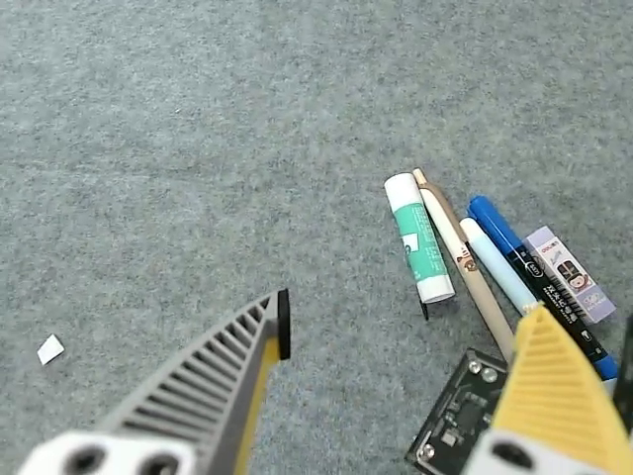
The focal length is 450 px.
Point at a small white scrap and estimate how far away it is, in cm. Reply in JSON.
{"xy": [51, 348], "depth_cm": 27.9}
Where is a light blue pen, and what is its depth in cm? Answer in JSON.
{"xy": [485, 247], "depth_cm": 27.8}
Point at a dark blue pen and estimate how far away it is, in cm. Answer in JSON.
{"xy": [482, 210], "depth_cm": 28.7}
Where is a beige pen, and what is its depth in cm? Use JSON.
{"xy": [440, 212], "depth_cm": 29.0}
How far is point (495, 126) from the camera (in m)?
0.319
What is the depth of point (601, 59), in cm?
33.4
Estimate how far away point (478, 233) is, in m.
0.282
